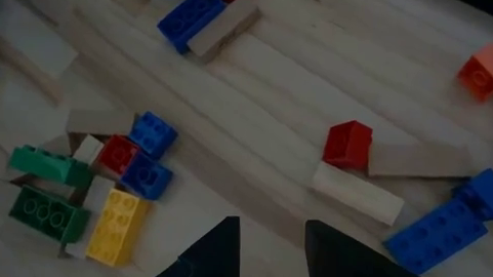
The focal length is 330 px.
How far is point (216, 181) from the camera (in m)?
0.308
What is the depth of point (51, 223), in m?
0.288
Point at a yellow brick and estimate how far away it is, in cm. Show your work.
Pixel: (124, 211)
Edge pixels: (105, 262), (130, 194)
Size in the image = √((130 − 105)² + (262 − 194)²) = 72 px
Actual size ≈ 6.2 cm
Distance = focal length × actual size ÷ size in the image = 330 × 6.2 ÷ 72 = 28.4 cm
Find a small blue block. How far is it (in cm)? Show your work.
Pixel: (450, 228)
Edge pixels: (423, 218), (448, 257)
Size in the image = √((448 − 423)² + (257 − 218)²) = 46 px
Actual size ≈ 3.2 cm
Distance = focal length × actual size ÷ size in the image = 330 × 3.2 ÷ 46 = 23.0 cm
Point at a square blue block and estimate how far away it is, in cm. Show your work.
Pixel: (154, 134)
Edge pixels: (136, 121), (167, 147)
Size in the image = √((167 − 136)² + (147 − 121)²) = 40 px
Actual size ≈ 3.9 cm
Distance = focal length × actual size ÷ size in the image = 330 × 3.9 ÷ 40 = 32.2 cm
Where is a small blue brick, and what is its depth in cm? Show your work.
Pixel: (147, 176)
Edge pixels: (128, 166), (164, 189)
Size in the image = √((164 − 128)² + (189 − 166)²) = 43 px
Actual size ≈ 3.9 cm
Distance = focal length × actual size ÷ size in the image = 330 × 3.9 ÷ 43 = 29.9 cm
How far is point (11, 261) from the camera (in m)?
0.329
